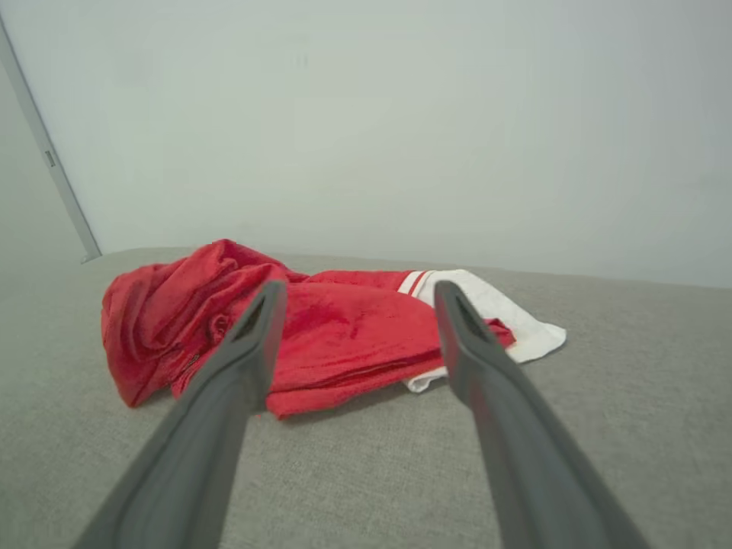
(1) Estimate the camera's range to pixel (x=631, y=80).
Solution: About 43.5 centimeters.
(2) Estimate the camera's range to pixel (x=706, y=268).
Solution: About 49.1 centimeters.
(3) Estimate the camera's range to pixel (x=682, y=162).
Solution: About 45.2 centimeters.
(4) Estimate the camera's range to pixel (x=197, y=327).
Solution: About 28.2 centimeters.
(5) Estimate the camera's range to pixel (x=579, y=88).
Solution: About 45.7 centimeters.
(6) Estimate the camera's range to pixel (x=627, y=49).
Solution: About 42.4 centimeters.
